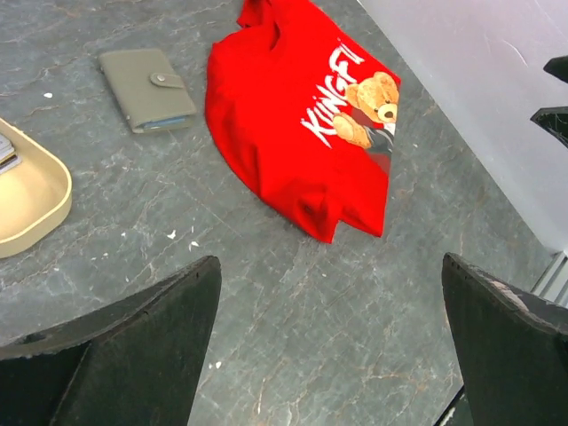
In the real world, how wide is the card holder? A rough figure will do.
roughly 8 cm
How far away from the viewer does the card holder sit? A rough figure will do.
roughly 45 cm
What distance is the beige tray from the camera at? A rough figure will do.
roughly 34 cm
